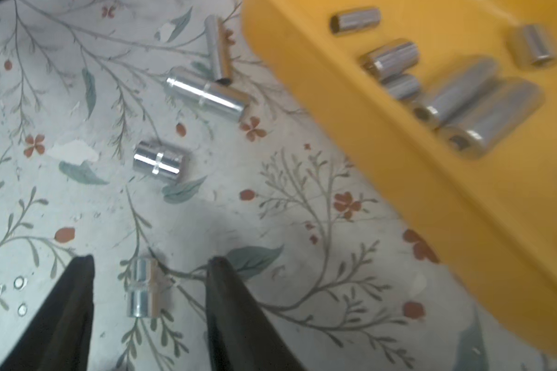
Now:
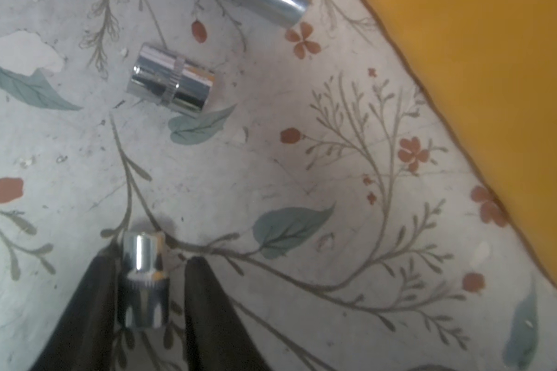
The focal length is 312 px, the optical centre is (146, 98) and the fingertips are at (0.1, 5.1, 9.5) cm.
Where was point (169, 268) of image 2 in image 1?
[163, 285]
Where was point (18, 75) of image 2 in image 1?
[73, 165]
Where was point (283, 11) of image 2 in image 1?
[231, 112]
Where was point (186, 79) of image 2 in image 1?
[164, 162]
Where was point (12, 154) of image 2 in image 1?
[69, 213]
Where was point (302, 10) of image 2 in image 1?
[241, 111]
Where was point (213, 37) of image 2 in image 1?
[190, 132]
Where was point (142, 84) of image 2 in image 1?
[142, 165]
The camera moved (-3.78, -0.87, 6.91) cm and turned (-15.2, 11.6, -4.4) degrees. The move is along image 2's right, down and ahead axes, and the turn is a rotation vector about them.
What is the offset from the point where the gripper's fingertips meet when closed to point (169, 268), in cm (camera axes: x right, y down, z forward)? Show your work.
Match in image 1: (163, 285)
Lens distortion: small
Without the rotation = (163, 285) rotated by (15.2, -11.6, 4.4) degrees = (91, 186)
Parallax in y = 186 - 268 = -82 px
Pixels from centre = 186 - 98 = 88 px
Depth = (focal length * move down - pixels from centre * move ahead) / parallax = (312 * (-0.87) - 88 * 6.91) / (-82) = (-271.44 - 608.08) / (-82) = -879.52 / (-82) = 10.7 cm
Right of the camera ≈ 0.8 cm
Down from the camera ≈ 5.4 cm
From the fingertips = (right, down, depth) - fingertips = (0.8, 5.4, 10.7) - (0.1, 5.1, 9.5) = (0.7, 0.3, 1.2) cm
Between the fingers? maybe
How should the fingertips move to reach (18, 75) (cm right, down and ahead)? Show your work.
Match in image 1: (73, 165)
Lens distortion: small
Without the rotation = (73, 165) rotated by (15.2, -11.6, 4.4) degrees = (2, 74)
Parallax in x = 2 - 18 = -16 px
Pixels from centre = 2 - 146 = -144 px
Depth = (focal length * move right - pixels from centre * move ahead) / parallax = (312 * (-3.78) - (-144) * 6.91) / (-16) = (-1179.36 - (-995.04)) / (-16) = -184.32 / (-16) = 11.5 cm
Right of the camera = (x - centre x) * depth / focal length = (18 - 146) * 11.5 / 312 = -4.7 cm
Down from the camera = (y - centre y) * depth / focal length = (75 - 98) * 11.5 / 312 = -0.8 cm
From the fingertips = (right, down, depth) - fingertips = (-4.7, -0.8, 11.5) - (0.1, 5.1, 9.5) = (-4.8, -5.9, 2.0) cm
Between the fingers? no
